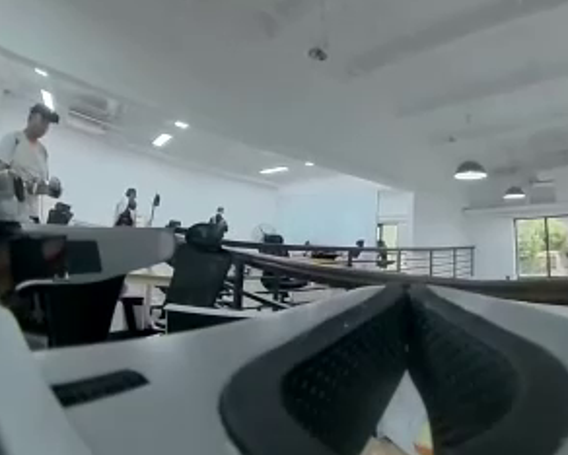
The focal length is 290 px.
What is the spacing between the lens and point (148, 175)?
7576 mm

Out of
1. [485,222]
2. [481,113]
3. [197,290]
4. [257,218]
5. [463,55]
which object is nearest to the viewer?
[197,290]

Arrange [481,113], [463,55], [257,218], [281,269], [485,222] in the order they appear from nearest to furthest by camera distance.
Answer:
1. [281,269]
2. [463,55]
3. [481,113]
4. [485,222]
5. [257,218]

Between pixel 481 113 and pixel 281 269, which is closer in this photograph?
pixel 281 269

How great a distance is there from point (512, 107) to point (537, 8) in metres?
2.171

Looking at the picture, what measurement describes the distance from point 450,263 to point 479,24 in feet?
16.226

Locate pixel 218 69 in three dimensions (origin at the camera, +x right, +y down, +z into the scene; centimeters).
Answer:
(-98.9, -201.0, 372.4)

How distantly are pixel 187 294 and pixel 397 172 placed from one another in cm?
482.7

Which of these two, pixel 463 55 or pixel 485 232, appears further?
pixel 485 232

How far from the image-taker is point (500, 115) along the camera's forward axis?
12.497 feet

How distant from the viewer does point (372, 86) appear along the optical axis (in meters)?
4.216

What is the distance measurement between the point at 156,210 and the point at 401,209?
5.791 m

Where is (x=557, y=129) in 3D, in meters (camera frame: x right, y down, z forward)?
(4.762, -1.519, 3.477)

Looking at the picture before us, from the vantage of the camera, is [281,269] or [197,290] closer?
[281,269]

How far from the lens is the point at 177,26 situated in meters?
3.191

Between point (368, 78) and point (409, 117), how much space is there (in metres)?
1.188

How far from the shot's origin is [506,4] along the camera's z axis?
189.9 cm

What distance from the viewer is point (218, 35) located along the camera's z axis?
3.380 meters

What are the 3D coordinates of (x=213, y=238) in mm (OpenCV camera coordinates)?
(-430, 70, 1933)

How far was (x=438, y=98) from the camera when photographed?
4.012 meters

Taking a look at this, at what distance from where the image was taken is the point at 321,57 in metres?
2.583

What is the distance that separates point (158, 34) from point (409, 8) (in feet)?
10.015

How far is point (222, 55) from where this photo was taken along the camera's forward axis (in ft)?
11.794
